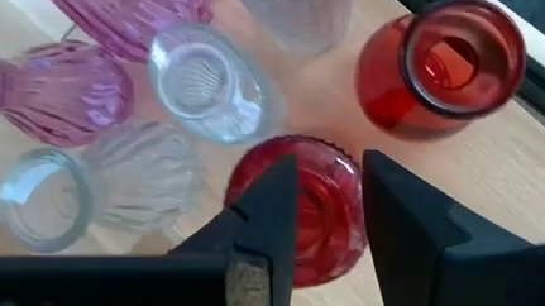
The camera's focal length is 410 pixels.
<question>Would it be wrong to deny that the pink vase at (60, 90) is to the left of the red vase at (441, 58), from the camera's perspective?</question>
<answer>Yes.</answer>
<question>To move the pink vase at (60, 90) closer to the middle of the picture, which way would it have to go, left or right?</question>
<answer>Right.</answer>
